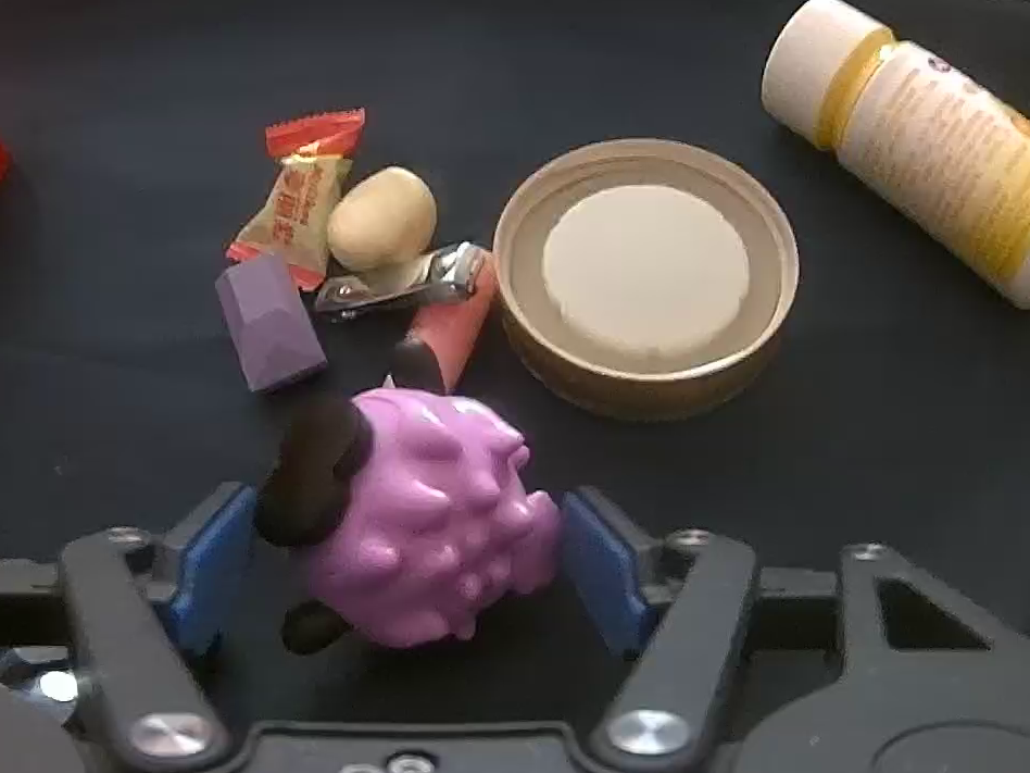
### Moving the purple block at <274, 327> toward the purple sheep: is that a move to the left or to the right in this view?
right

### hey, in this photo is the lid on the left or right side of the purple block at <274, 327>?
right

### To get to the purple sheep, which way along the depth axis does the lid move, closer to the camera or farther from it?
closer

